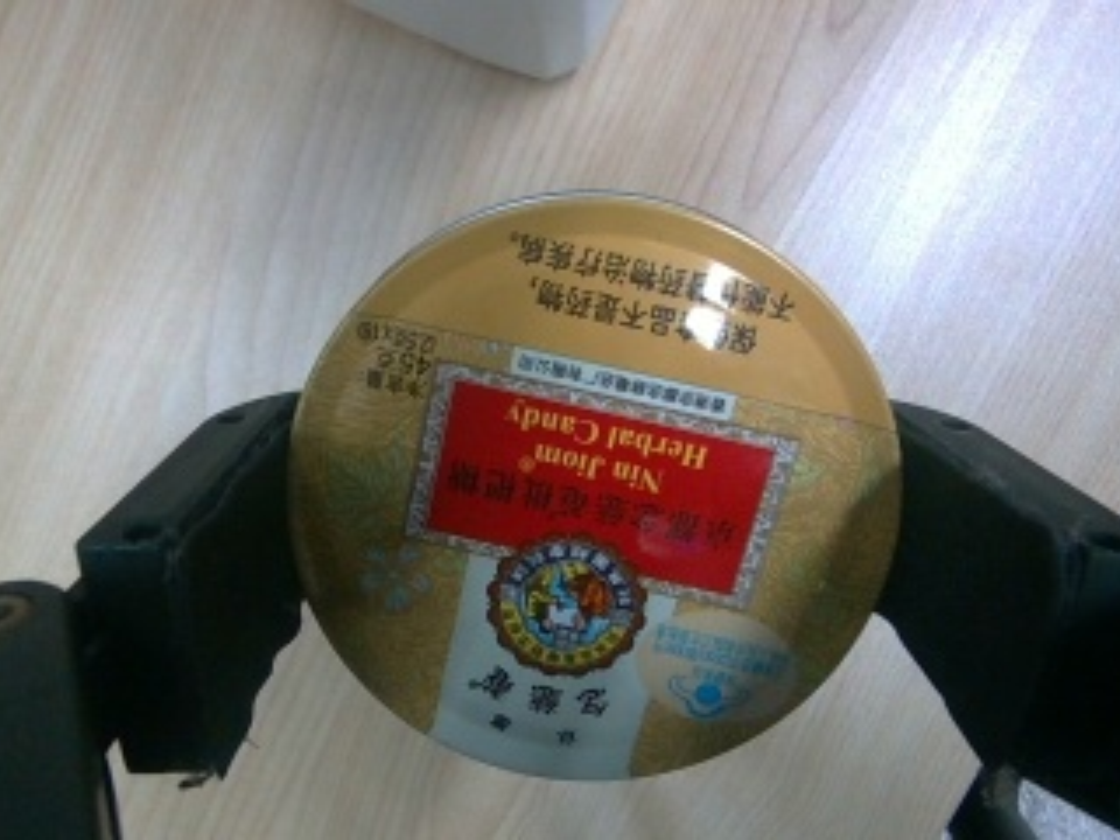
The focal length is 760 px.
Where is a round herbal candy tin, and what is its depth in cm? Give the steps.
Location: (596, 488)
Edges: (292, 486), (897, 486)
Size in the image = 897 - 292 = 605 px
Real size ≈ 6.9 cm
Depth = focal length · real size / size in the image = 760 · 6.9 / 605 = 8.7 cm
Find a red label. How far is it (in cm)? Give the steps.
Location: (554, 467)
Edges: (438, 453), (753, 522)
Size in the image = √((753 - 438)² + (522 - 453)²) = 322 px
Real size ≈ 3.6 cm
Depth = focal length · real size / size in the image = 760 · 3.6 / 322 = 8.5 cm
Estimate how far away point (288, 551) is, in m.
0.090
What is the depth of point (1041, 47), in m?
0.192
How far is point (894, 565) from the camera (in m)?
0.090
